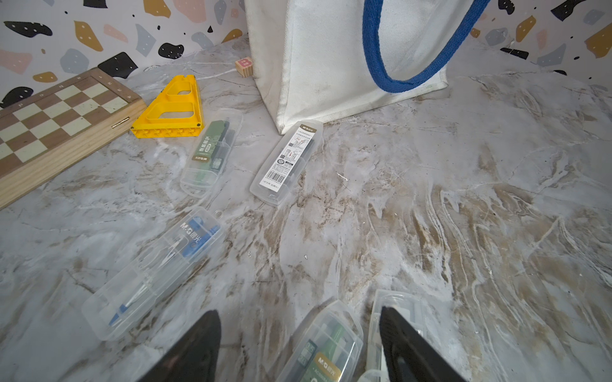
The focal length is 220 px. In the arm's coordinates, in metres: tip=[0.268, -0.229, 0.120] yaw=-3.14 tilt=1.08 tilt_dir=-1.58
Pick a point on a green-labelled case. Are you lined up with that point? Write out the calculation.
Green-labelled case: at (326, 344)
Going straight down, the gripper lands at: (299, 338)
Gap right in the image ≈ 0.022 m
Gap up in the image ≈ -0.004 m
Image right, in the arm's axes = (cos(yaw), sin(yaw)) = (cos(-3.14), sin(-3.14)) = (-1.000, -0.002)
Image up, in the arm's axes = (-sin(yaw), cos(yaw)) = (0.002, -1.000)
Move = gap right · image right + gap up · image up = 0.022 · (-1.000, -0.002) + (-0.004) · (0.002, -1.000) = (-0.022, 0.004) m
Goal = tip + move = (0.268, -0.229) + (-0.022, 0.004) = (0.246, -0.225) m
Length of the move = √((-0.022)² + 0.004²) = 0.022 m
Lined up (within 0.02 m)? 0.022 ≥ 0.02, so no
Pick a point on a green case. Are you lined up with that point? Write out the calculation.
Green case: at (212, 152)
Going straight down, the gripper lands at: (299, 338)
Gap right in the image ≈ -0.110 m
Gap up in the image ≈ 0.185 m
Image right, in the arm's axes = (cos(yaw), sin(yaw)) = (cos(-3.14), sin(-3.14)) = (-1.000, -0.002)
Image up, in the arm's axes = (-sin(yaw), cos(yaw)) = (0.002, -1.000)
Move = gap right · image right + gap up · image up = -0.110 · (-1.000, -0.002) + 0.185 · (0.002, -1.000) = (0.110, -0.185) m
Goal = tip + move = (0.268, -0.229) + (0.110, -0.185) = (0.378, -0.414) m
Length of the move = √(0.110² + (-0.185)²) = 0.215 m
Lined up (within 0.02 m)? 0.215 ≥ 0.02, so no
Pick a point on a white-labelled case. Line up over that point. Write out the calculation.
White-labelled case: at (286, 161)
Going straight down, the gripper lands at: (299, 338)
Gap right in the image ≈ -0.018 m
Gap up in the image ≈ 0.172 m
Image right, in the arm's axes = (cos(yaw), sin(yaw)) = (cos(-3.14), sin(-3.14)) = (-1.000, -0.002)
Image up, in the arm's axes = (-sin(yaw), cos(yaw)) = (0.002, -1.000)
Move = gap right · image right + gap up · image up = -0.018 · (-1.000, -0.002) + 0.172 · (0.002, -1.000) = (0.018, -0.172) m
Goal = tip + move = (0.268, -0.229) + (0.018, -0.172) = (0.286, -0.401) m
Length of the move = √(0.018² + (-0.172)²) = 0.173 m
Lined up before the move (within 0.02 m)? 0.173 ≥ 0.02, so no
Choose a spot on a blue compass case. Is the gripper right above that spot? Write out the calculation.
Blue compass case: at (155, 271)
Going straight down, the gripper lands at: (299, 338)
Gap right in the image ≈ -0.136 m
Gap up in the image ≈ 0.051 m
Image right, in the arm's axes = (cos(yaw), sin(yaw)) = (cos(-3.14), sin(-3.14)) = (-1.000, -0.002)
Image up, in the arm's axes = (-sin(yaw), cos(yaw)) = (0.002, -1.000)
Move = gap right · image right + gap up · image up = -0.136 · (-1.000, -0.002) + 0.051 · (0.002, -1.000) = (0.136, -0.051) m
Goal = tip + move = (0.268, -0.229) + (0.136, -0.051) = (0.404, -0.280) m
Length of the move = √(0.136² + (-0.051)²) = 0.145 m
Lined up (within 0.02 m)? 0.145 ≥ 0.02, so no
